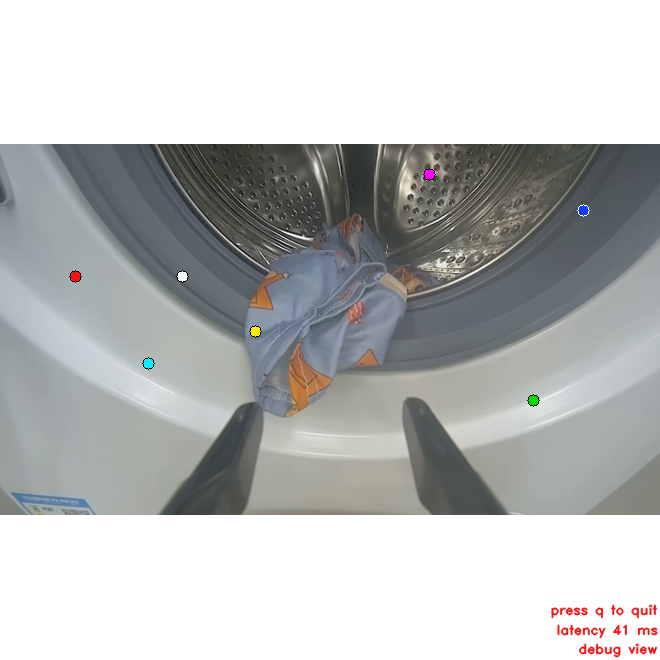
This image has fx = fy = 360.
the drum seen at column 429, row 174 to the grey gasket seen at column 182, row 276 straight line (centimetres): 43.7
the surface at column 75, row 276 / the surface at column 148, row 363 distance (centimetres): 6.6
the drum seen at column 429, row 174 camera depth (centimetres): 52.1
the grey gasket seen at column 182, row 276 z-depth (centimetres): 20.2
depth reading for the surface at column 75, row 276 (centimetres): 19.8
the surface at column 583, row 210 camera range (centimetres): 23.2
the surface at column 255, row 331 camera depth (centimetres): 21.4
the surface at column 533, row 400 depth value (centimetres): 26.0
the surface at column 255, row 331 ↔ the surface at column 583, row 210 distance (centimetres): 23.0
